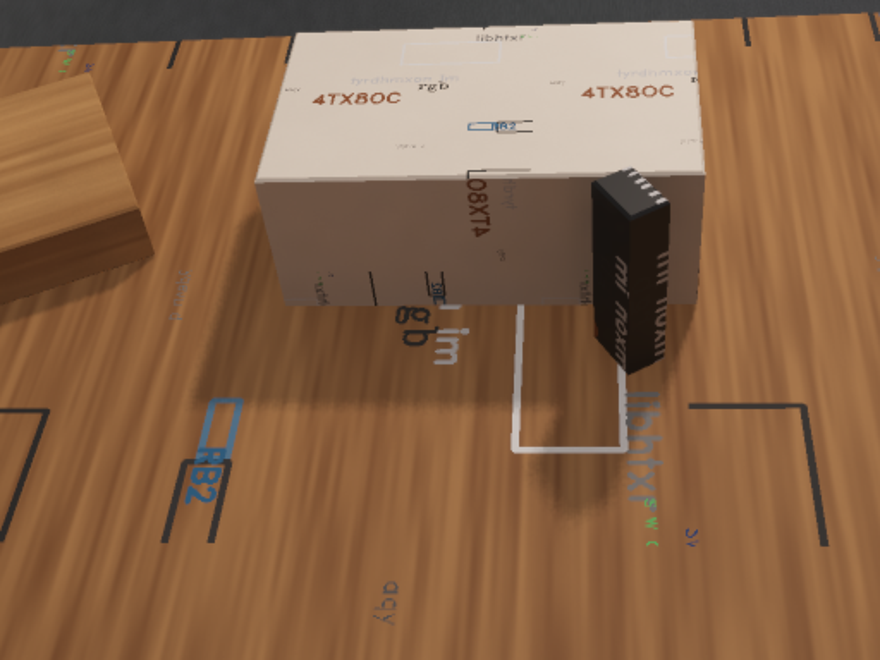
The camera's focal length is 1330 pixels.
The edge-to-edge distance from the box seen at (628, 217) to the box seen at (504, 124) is 0.6 cm.
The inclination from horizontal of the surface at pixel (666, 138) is 0°.
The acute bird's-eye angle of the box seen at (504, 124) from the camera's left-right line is 5°.
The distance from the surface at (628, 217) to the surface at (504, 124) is 5.6 cm.
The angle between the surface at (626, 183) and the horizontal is 0°.
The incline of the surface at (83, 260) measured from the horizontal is 90°.
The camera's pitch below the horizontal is 46°.
